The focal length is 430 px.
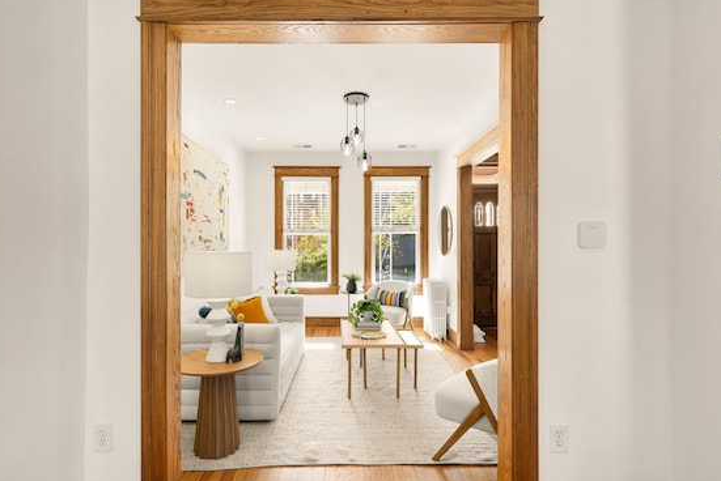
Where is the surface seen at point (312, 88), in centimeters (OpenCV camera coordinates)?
(-44, -138, 388)

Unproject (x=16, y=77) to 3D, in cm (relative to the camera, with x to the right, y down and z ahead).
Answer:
(-124, -59, 150)

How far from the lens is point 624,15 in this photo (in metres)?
2.02

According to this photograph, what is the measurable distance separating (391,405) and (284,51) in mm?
2874

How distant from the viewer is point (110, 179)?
1.91 m

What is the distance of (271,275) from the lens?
265 inches

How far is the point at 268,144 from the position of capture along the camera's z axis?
20.4 feet

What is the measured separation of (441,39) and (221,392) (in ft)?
7.90

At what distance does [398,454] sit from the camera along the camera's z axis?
8.93 feet

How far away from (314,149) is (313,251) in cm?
163

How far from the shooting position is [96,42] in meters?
1.90

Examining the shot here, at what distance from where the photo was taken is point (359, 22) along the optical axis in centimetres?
195

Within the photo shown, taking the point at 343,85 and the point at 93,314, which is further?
the point at 343,85

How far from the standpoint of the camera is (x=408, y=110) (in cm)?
464

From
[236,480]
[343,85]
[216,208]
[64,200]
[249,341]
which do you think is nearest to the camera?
[64,200]

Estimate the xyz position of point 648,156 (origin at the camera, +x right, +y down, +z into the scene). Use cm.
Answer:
(131, -38, 203)

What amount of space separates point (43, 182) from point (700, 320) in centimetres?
275

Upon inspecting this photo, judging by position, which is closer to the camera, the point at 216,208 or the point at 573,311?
the point at 573,311

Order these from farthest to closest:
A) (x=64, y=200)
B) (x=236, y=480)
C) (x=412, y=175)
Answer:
(x=412, y=175) > (x=236, y=480) > (x=64, y=200)

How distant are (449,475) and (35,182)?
2537mm

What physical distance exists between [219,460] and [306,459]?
54 centimetres

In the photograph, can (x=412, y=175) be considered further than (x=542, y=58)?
Yes

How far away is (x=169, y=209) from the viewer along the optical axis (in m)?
1.92
